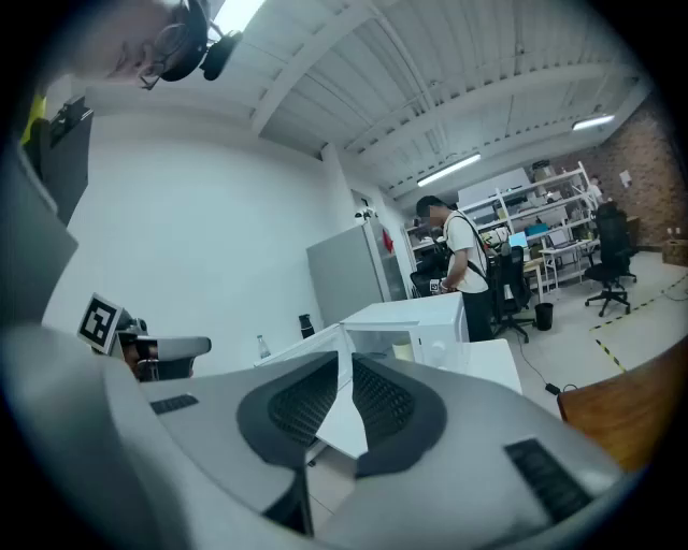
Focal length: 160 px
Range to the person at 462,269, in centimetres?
99 centimetres from the camera.

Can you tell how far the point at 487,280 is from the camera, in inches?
Somewhere near 38 inches.

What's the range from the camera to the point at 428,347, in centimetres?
Somewhere near 40 centimetres.

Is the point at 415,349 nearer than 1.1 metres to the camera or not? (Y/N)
Y

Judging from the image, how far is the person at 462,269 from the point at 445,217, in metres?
It's about 0.42 metres.

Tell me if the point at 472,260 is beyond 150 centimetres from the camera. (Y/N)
N

